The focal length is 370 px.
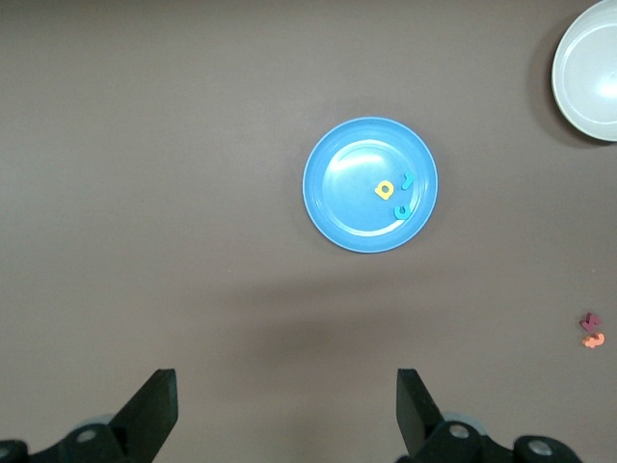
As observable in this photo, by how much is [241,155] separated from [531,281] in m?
0.49

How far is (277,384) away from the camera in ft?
1.96

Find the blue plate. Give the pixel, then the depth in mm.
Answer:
(347, 206), 564 mm

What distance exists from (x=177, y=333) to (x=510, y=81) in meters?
0.64

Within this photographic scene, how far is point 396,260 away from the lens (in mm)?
579

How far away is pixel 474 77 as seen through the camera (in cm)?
54.9

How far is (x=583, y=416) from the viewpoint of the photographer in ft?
1.98

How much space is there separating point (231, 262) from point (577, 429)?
2.043 feet

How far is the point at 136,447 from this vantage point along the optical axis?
0.12m

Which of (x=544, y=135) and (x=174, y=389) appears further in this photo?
(x=544, y=135)

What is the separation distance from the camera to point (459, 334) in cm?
59.1

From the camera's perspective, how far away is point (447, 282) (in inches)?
22.93

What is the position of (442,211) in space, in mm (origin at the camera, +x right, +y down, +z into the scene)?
(200, -37, 572)

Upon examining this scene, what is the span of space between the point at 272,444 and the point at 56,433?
0.35 m

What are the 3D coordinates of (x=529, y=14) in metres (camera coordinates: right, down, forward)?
(0.317, -0.320, 0.538)

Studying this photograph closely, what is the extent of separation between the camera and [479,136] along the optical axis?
1.836 feet

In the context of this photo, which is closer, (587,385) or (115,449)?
(115,449)

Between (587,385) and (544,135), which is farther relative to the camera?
(587,385)
